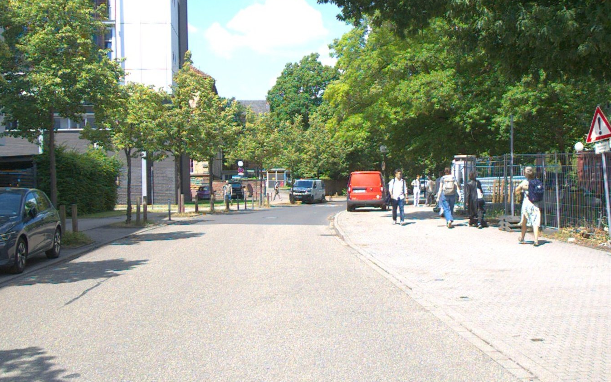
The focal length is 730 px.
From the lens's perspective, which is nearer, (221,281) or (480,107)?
(221,281)

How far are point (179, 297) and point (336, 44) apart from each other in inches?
1621

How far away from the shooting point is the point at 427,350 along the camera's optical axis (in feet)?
22.5

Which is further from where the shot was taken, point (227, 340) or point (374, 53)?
point (374, 53)

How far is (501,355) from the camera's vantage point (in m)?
6.67

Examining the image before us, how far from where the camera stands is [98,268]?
44.3ft

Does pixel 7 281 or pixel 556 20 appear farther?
pixel 556 20

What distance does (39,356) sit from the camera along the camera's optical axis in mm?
6584

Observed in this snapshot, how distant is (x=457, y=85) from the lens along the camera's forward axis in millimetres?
42426

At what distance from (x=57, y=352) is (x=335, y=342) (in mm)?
2586

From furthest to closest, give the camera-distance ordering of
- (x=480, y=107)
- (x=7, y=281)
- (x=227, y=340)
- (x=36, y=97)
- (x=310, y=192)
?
(x=310, y=192)
(x=480, y=107)
(x=36, y=97)
(x=7, y=281)
(x=227, y=340)

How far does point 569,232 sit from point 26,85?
13.6 metres

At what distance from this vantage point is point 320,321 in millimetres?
8070

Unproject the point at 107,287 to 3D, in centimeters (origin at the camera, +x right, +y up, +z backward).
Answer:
(-295, -137, -1090)

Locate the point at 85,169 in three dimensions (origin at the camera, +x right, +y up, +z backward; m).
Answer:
(-10.42, 0.97, -34.63)

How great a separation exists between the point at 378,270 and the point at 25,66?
35.0ft

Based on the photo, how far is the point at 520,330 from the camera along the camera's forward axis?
7.56 m

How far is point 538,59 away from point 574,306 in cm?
1041

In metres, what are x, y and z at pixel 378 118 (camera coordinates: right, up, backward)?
(4.45, 4.17, -44.30)

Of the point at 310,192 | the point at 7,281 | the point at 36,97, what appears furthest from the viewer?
the point at 310,192

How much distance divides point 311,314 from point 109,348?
2553 millimetres

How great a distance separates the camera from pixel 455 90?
42116 mm

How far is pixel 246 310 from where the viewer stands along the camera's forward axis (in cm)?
885
